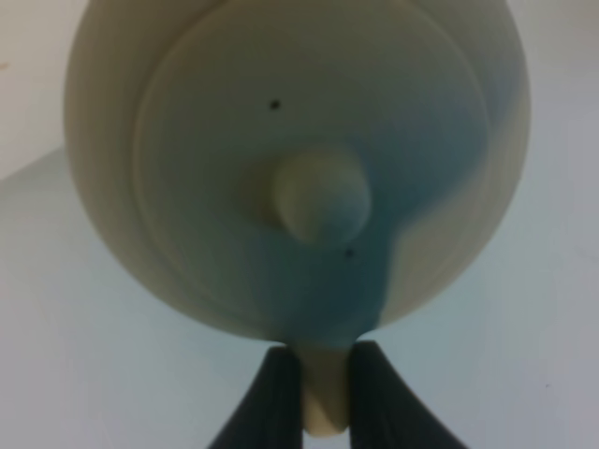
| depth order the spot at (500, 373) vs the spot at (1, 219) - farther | The spot at (1, 219). |
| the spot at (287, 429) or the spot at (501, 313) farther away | The spot at (501, 313). |
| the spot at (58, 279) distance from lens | 0.479 metres. |
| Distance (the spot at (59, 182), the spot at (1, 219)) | 0.061 metres. |
